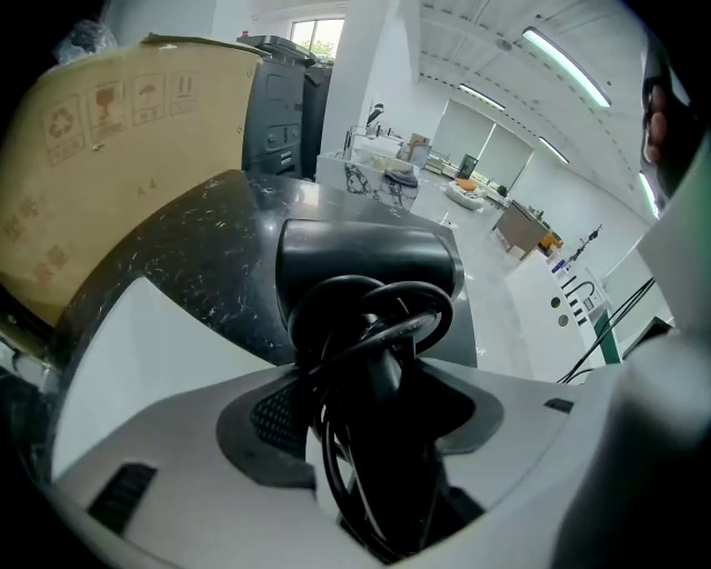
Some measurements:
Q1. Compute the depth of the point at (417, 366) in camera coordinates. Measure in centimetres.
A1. Depth: 8.2 cm.

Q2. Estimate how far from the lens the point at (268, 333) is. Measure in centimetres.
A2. Approximately 13.9 cm.

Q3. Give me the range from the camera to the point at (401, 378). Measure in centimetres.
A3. The depth is 8.1 cm.

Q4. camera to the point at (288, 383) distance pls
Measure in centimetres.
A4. Estimated at 7.1 cm.

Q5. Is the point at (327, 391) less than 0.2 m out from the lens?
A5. Yes

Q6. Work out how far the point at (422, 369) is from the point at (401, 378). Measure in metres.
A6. Around 0.012 m.

